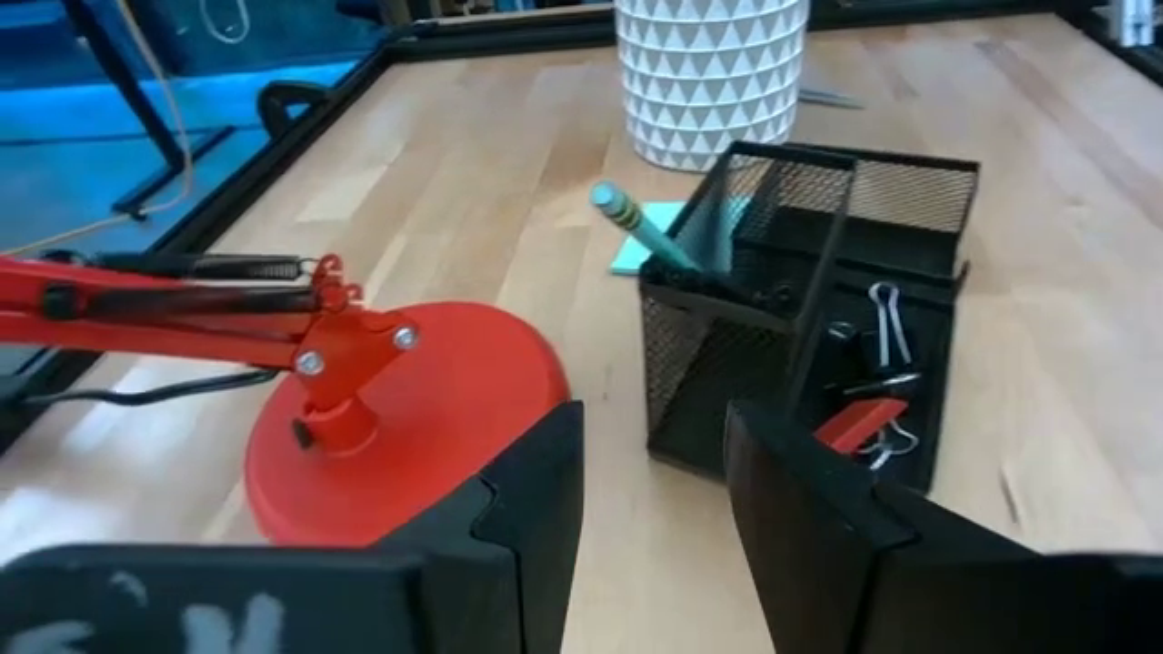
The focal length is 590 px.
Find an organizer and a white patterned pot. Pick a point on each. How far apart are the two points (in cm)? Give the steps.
Organizer: pixel (809, 224), depth: about 26.7 cm
White patterned pot: pixel (709, 51), depth: about 37.2 cm
Offset across the image: about 13.2 cm
Depth offset = 37.2 - 26.7 = 10.5 cm
Distance = sqrt(offset across the image^2 + depth offset^2) = sqrt(13.2^2 + 10.5^2) = 16.9 cm
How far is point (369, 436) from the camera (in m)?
0.245
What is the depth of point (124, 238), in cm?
210.4
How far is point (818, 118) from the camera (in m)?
0.473
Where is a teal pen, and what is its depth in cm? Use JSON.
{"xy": [611, 200], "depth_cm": 14.6}
